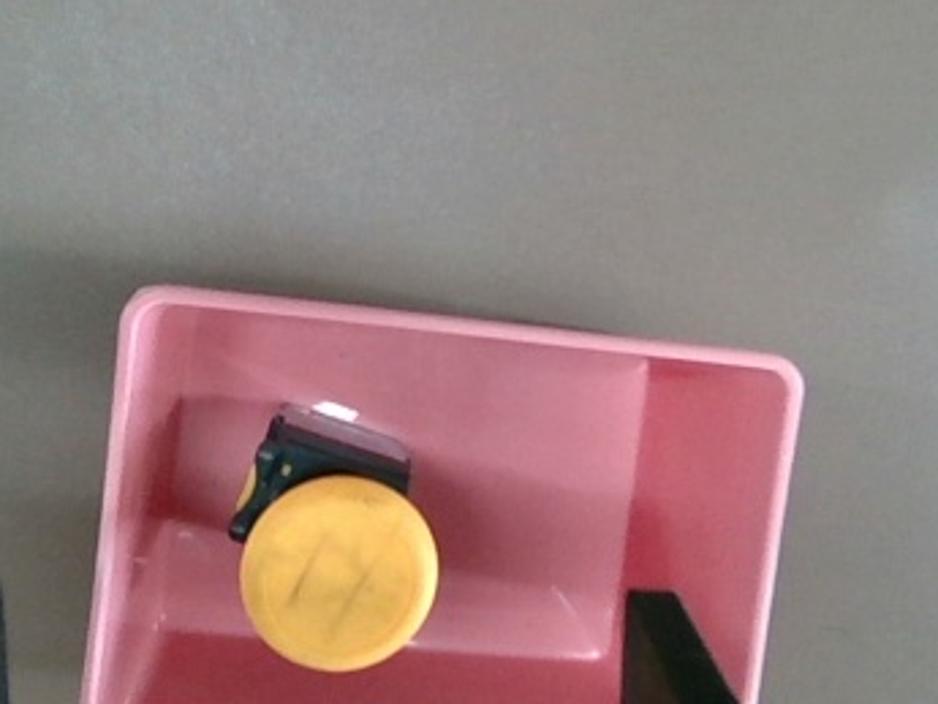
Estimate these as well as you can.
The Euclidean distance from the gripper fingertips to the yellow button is 3.9 cm.
